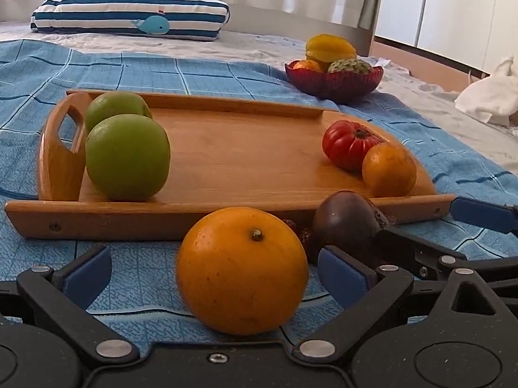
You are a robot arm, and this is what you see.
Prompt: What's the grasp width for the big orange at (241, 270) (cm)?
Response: Around 6.2 centimetres, I'd say.

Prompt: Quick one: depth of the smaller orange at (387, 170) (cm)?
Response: It's 27.3 centimetres away.

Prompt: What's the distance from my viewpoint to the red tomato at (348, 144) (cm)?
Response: 32.6 centimetres, roughly.

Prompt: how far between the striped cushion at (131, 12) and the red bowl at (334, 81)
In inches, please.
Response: It comes to 30.8 inches.

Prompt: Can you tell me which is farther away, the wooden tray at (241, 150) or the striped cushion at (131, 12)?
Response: The striped cushion sits farther back.

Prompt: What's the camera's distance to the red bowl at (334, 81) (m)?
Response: It's roughly 0.643 metres from the lens.

